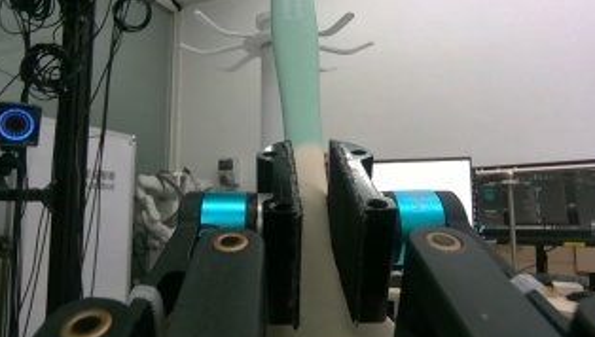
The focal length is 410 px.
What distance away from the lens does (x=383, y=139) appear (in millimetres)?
3071

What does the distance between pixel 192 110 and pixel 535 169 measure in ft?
9.393

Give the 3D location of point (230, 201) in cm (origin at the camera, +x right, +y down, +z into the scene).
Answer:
(-1.4, 0.7, 8.4)

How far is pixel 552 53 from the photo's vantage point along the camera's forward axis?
2646 mm

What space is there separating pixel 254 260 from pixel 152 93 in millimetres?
3869

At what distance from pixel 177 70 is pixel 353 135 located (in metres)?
1.841

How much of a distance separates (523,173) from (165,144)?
2.941 metres

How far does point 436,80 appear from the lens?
9.631 ft

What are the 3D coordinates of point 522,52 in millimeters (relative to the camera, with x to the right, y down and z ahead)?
(1432, -749, 2718)

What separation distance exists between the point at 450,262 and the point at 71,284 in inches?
59.51

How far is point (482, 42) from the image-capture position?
2.825 meters

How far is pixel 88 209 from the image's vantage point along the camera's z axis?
219.0 centimetres

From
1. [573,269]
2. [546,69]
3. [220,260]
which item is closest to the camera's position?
[220,260]

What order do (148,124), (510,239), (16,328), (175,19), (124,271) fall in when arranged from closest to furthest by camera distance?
(16,328) < (510,239) < (124,271) < (148,124) < (175,19)

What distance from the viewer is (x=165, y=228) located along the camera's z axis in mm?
2811

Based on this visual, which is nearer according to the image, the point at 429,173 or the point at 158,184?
the point at 429,173

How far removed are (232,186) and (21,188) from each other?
89.83 inches

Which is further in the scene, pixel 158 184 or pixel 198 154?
pixel 198 154

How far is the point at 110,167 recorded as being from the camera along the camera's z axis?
2354 millimetres

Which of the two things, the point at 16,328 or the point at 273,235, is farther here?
the point at 16,328

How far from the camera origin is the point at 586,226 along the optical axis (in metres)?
1.583

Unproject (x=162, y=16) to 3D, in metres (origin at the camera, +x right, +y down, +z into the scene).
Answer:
(-1.297, -1.460, 3.828)

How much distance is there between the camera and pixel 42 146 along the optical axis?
6.323 ft
